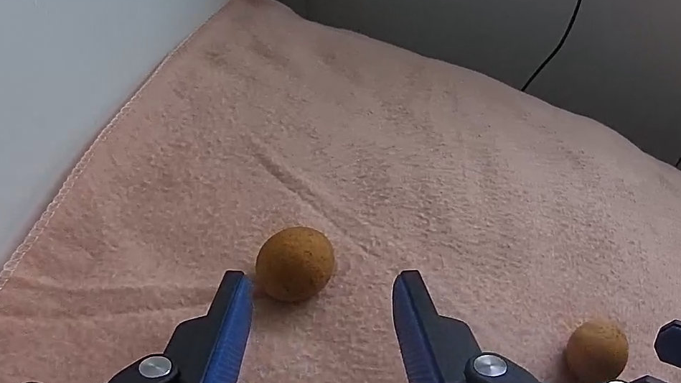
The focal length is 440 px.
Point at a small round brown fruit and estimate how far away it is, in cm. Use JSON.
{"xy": [297, 257], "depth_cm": 14.1}
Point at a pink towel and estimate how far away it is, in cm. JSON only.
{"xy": [532, 222], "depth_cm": 19.9}
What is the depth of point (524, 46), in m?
0.39
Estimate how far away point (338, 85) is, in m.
0.24
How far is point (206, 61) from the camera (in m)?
0.23
